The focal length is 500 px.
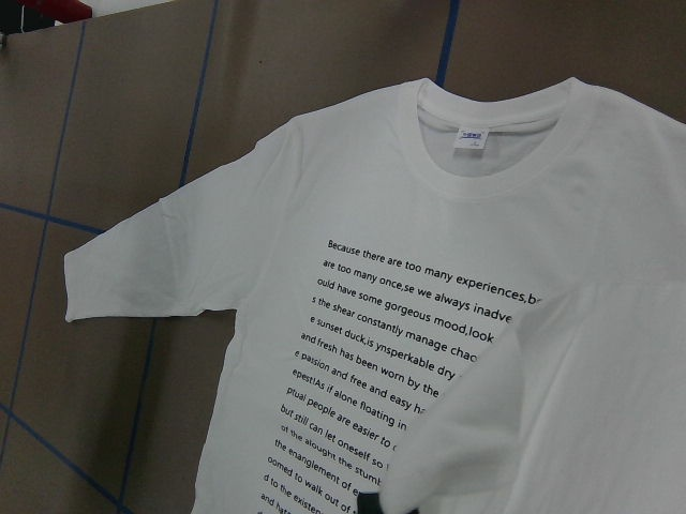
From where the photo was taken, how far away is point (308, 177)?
608mm

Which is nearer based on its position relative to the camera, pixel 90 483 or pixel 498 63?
pixel 498 63

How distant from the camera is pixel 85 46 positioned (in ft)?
3.142

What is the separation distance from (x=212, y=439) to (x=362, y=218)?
356mm

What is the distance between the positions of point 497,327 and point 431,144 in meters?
0.199

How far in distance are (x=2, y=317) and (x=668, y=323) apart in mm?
1180

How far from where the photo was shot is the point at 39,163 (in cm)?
101.8

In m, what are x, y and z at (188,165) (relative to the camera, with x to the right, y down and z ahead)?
(-0.234, -0.135, 0.744)

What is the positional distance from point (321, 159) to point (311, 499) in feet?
1.288

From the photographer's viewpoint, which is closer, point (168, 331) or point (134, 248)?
point (168, 331)

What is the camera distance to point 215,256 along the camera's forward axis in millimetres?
688

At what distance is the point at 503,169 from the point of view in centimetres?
47.2

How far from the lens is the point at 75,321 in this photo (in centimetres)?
87.8

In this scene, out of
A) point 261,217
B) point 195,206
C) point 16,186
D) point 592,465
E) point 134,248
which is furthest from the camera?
point 16,186

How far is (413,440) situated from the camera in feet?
0.697

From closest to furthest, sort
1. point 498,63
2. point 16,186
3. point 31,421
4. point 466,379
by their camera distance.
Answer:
point 466,379 < point 498,63 < point 31,421 < point 16,186

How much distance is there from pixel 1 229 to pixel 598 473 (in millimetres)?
1218

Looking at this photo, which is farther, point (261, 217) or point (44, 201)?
point (44, 201)

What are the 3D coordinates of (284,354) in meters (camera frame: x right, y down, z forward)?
(-0.072, 0.120, 0.597)

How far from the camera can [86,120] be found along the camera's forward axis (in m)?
0.926

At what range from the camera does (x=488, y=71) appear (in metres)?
0.493

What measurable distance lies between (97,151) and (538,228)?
2.564ft

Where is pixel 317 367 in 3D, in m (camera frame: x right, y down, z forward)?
(-0.030, 0.129, 0.567)
